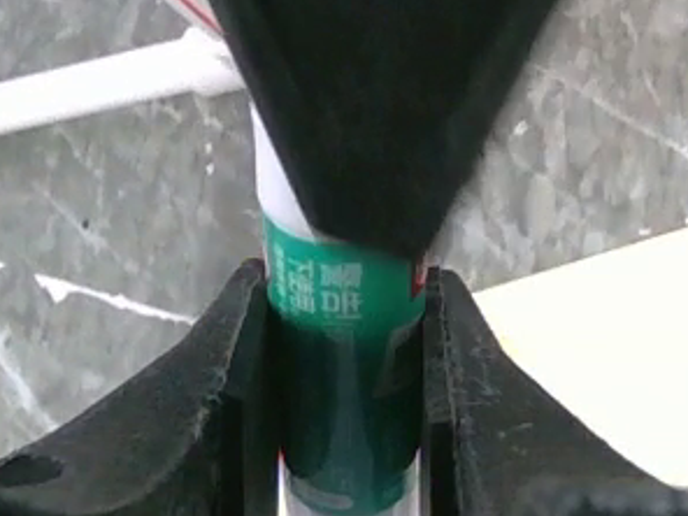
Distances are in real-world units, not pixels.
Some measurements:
The segment joining pixel x=419, y=212 and pixel x=635, y=105 has a length of 34 cm.
Of pixel x=419, y=212 and pixel x=635, y=105, the more remote from the camera is pixel x=635, y=105.
The distance between the lens and pixel x=87, y=63 is 48 cm.
The difference in camera distance, pixel x=475, y=319 minus pixel x=631, y=514, is 8 cm.
